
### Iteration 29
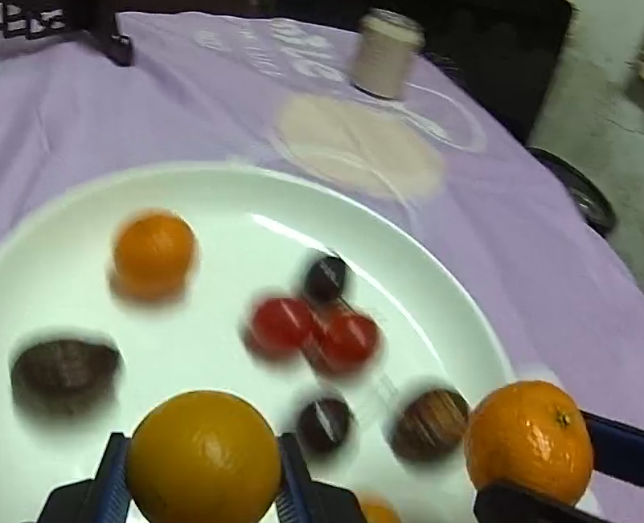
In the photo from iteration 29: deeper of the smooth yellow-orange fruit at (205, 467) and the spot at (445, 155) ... the spot at (445, 155)
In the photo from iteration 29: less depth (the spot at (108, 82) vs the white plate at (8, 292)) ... the white plate at (8, 292)

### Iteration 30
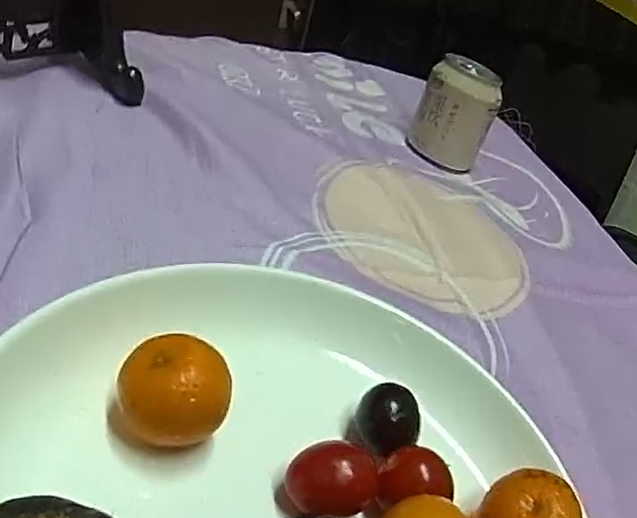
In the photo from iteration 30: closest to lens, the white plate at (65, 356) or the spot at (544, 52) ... the white plate at (65, 356)
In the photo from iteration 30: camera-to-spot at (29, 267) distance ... 262mm
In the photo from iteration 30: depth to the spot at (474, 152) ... 521mm
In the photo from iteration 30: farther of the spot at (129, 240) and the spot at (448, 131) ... the spot at (448, 131)
